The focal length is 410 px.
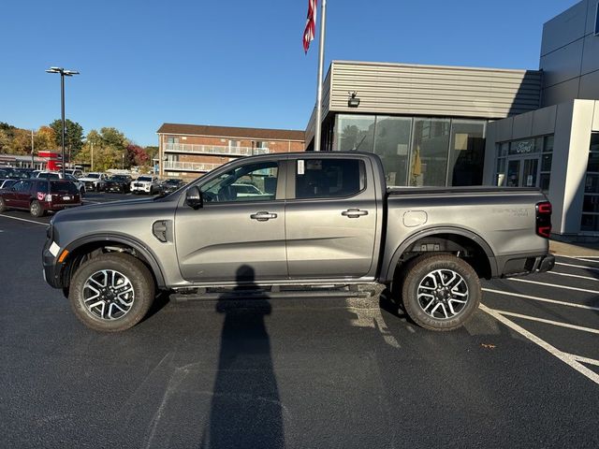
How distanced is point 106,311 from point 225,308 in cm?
147

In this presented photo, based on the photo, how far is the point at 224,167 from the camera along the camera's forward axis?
454 cm

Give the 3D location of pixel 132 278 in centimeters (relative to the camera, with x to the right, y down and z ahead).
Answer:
(-179, 58, 439)

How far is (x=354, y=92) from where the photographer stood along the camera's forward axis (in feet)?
46.2

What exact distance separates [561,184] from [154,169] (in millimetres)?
68601

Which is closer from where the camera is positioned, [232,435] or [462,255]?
[232,435]

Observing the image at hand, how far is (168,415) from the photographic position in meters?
2.94

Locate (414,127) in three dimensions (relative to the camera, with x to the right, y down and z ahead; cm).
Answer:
(415, -351, 1483)

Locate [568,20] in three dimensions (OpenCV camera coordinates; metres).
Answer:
(8.86, -6.74, 13.48)

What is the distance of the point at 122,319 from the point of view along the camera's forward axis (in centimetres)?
444

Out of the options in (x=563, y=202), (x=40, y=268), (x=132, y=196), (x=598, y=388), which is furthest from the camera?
(x=132, y=196)

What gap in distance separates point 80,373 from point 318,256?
248cm

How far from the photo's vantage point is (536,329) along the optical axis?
4691mm

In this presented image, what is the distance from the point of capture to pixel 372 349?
4113 millimetres

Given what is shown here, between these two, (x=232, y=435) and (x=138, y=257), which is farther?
(x=138, y=257)

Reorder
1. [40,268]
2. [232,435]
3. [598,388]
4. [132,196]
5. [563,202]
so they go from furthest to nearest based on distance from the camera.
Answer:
[132,196]
[563,202]
[40,268]
[598,388]
[232,435]

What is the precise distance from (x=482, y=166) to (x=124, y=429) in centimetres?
1536

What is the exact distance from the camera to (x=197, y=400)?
3133 millimetres

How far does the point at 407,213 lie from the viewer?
4434mm

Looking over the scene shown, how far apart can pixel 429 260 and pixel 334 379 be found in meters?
1.80

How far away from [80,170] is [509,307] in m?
49.9

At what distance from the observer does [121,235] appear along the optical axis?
4.35m

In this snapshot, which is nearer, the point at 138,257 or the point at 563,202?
the point at 138,257
